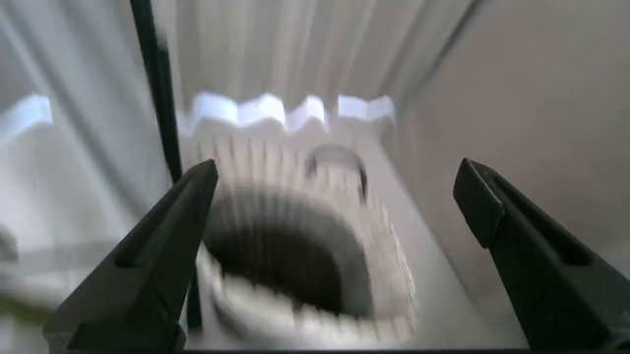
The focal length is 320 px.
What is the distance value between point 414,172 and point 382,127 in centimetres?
36.9

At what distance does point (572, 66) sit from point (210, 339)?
124.4 cm

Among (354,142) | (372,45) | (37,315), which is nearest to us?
(37,315)

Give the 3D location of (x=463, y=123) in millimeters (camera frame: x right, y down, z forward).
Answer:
(550, -195, 1154)

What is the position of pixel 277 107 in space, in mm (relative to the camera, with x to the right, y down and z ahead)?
(-154, -298, 1371)

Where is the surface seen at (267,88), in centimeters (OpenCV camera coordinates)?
(-18.3, -35.3, 127.4)

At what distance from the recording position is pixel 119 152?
1123mm

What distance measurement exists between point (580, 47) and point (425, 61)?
616 mm

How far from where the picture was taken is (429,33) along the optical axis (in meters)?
1.27

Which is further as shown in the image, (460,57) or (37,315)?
(460,57)

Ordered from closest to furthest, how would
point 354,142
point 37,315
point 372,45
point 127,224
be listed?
point 37,315
point 127,224
point 372,45
point 354,142

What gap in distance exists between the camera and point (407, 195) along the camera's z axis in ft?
4.51

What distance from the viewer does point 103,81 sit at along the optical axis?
41.76 inches

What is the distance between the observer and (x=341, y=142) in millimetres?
1476

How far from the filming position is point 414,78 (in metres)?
1.46

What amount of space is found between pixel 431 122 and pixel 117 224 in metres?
1.18

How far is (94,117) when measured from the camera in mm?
1145

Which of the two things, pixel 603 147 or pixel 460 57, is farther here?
pixel 460 57

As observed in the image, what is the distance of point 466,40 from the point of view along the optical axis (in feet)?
3.78

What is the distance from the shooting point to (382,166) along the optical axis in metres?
1.45

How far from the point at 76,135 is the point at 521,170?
1.52 meters

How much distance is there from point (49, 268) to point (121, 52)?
65.8 cm

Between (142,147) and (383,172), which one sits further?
(383,172)
